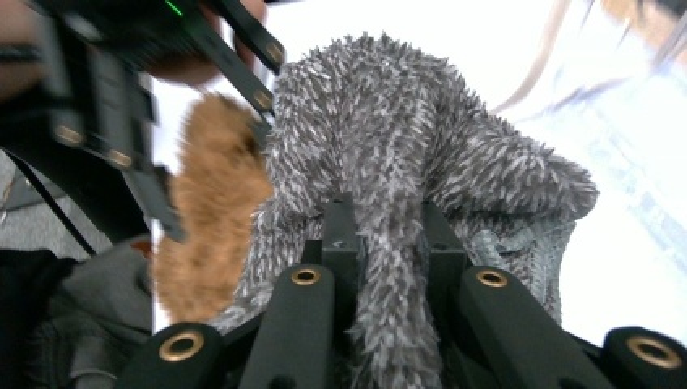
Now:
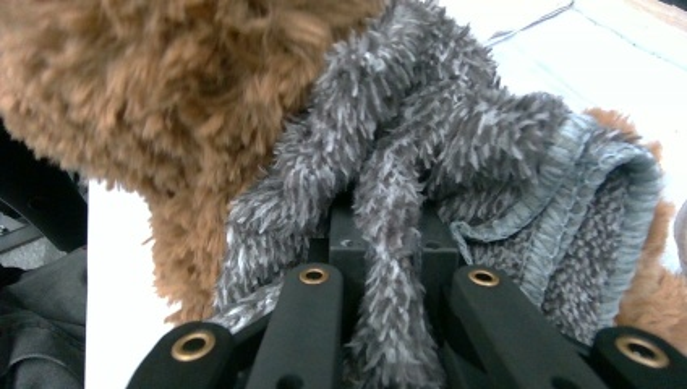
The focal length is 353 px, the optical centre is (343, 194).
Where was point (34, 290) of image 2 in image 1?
[89, 289]
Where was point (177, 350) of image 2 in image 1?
on the gripper
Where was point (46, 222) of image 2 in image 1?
[93, 210]
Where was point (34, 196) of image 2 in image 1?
[86, 185]
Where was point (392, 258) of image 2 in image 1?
moved
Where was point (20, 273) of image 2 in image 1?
[71, 264]
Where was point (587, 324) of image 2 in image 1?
out of view
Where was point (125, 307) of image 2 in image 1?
hidden
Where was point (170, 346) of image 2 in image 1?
on the gripper
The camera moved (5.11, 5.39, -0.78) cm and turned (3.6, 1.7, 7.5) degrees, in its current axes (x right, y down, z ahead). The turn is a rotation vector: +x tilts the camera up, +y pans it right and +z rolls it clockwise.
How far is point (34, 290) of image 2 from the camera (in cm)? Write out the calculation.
Same point in image 1: (89, 289)
Lens distortion: small
Corrected for the turn = (89, 289) rotated by (-3.6, -1.7, -7.5) degrees = (84, 350)
Parallax in y = 350 − 290 = 60 px
Pixels from centre = 350 − 194 = 156 px
Depth = (focal length × move down − pixels from centre × move ahead) / parallax = (353 × 5.39 − 156 × (-0.78)) / 60 = (1902.67 − (-121.68)) / 60 = 2024.35 / 60 = 33.7 cm
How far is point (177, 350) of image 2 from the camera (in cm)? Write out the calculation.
Same point in image 1: it moves with the camera, so can't triangulate
Estimated depth ≈ 5.5 cm
